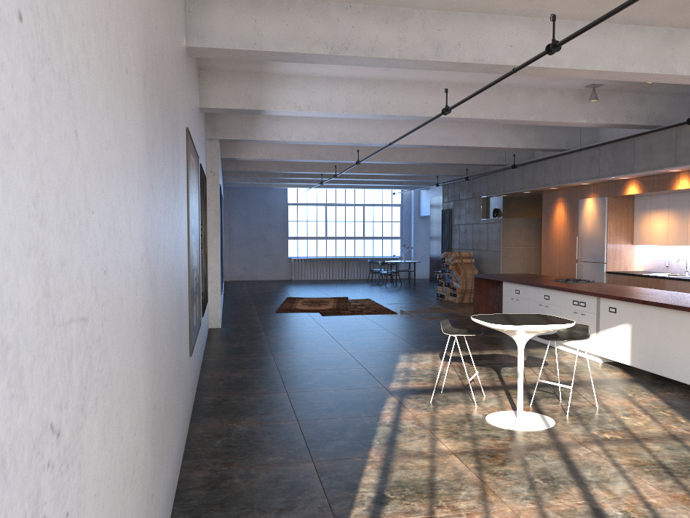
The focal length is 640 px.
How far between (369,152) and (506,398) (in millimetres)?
9504

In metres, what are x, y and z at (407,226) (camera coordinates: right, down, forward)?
(2.55, -1.32, 26.06)

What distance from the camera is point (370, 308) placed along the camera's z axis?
1501 cm

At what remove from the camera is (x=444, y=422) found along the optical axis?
231 inches

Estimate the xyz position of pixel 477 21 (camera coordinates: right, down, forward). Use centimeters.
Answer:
(135, -242, 659)

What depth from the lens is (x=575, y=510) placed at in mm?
3942

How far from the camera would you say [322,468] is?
470 cm

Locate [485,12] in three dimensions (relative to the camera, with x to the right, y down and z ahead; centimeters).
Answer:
(143, -250, 657)

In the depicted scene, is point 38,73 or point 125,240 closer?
point 38,73

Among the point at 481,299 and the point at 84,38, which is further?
the point at 481,299

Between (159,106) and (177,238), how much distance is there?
4.66ft

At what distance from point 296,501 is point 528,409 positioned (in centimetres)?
303

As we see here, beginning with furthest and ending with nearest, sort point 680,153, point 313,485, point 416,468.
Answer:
1. point 680,153
2. point 416,468
3. point 313,485

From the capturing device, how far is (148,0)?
10.2ft

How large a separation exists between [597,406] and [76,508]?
5.86 meters

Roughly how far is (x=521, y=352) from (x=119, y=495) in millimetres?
4416

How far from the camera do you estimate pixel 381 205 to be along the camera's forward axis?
85.1 feet

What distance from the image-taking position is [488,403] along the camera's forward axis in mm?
6488

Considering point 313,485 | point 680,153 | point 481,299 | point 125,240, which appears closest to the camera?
point 125,240

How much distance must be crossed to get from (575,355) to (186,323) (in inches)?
232

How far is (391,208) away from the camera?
26025mm

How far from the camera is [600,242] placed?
12.1 meters

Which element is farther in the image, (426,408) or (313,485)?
(426,408)
